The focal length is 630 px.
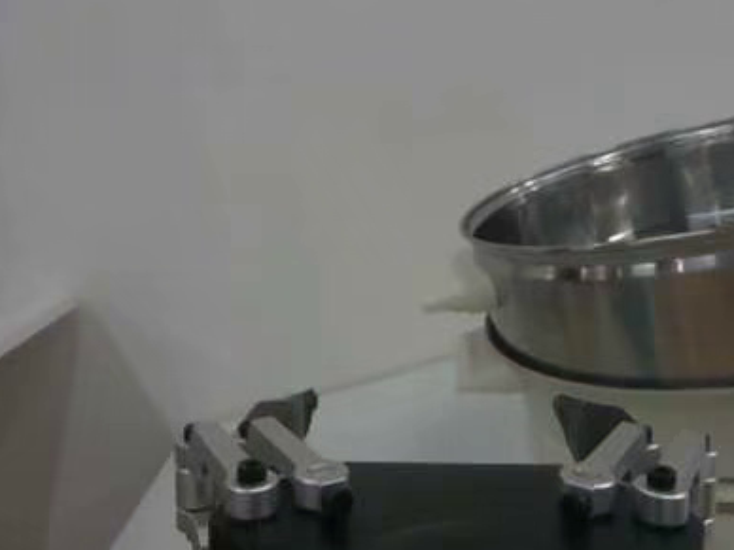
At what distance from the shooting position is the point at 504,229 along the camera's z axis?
1.529ft

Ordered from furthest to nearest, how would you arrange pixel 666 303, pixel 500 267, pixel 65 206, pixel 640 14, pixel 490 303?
pixel 65 206 → pixel 640 14 → pixel 490 303 → pixel 500 267 → pixel 666 303

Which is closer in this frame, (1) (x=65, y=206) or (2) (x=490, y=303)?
(2) (x=490, y=303)

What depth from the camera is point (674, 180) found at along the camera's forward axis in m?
0.49

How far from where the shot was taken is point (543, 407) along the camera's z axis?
359mm

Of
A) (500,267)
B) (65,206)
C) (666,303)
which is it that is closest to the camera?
(666,303)

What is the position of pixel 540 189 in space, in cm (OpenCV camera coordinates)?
(14.0, -6.9, 49.3)

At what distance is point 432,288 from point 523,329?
389mm

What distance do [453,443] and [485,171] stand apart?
302 millimetres

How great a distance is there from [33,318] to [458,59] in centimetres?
53.3

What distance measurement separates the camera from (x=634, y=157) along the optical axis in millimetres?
498

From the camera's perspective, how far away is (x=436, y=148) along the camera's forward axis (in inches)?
27.28

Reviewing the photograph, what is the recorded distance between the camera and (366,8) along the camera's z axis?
0.66 metres

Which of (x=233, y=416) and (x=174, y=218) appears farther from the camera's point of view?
(x=233, y=416)

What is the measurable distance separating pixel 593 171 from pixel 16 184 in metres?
0.61

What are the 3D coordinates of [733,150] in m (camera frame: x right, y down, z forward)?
(0.285, -0.097, 0.462)

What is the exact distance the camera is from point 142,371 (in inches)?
30.24

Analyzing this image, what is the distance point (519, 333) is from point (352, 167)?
396 millimetres

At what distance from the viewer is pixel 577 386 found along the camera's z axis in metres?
0.32

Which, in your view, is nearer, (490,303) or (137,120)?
(490,303)

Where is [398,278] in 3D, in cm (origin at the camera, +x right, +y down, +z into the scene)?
(3.8, 0.4, 73.2)

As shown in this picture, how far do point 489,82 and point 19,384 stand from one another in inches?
25.72

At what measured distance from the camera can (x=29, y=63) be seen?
685 mm
